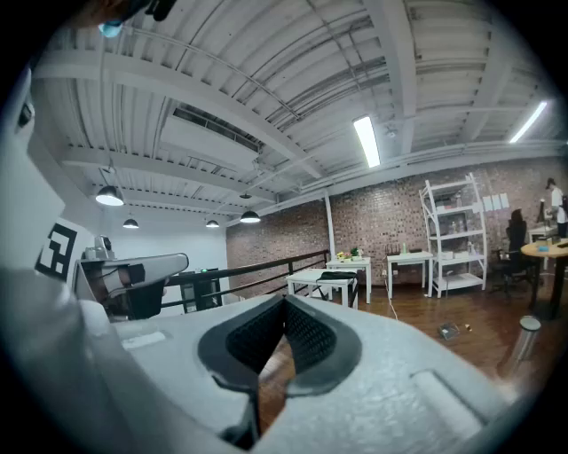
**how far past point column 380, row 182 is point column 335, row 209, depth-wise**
0.72 m

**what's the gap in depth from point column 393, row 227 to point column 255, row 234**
2.85 m

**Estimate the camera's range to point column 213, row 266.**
5.96 m

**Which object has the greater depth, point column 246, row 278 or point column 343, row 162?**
point column 246, row 278

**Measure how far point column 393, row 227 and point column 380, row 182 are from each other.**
1.07 m

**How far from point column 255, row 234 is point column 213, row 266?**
2.89 m

